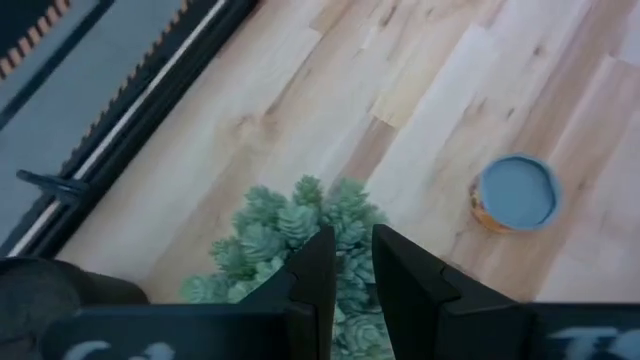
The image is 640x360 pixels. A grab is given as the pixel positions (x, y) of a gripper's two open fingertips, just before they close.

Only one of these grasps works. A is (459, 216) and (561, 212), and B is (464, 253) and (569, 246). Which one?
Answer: A

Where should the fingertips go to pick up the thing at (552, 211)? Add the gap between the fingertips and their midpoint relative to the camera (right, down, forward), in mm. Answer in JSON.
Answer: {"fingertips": [[480, 157], [536, 241]], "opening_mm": 87, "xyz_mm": [167, 13, 292]}

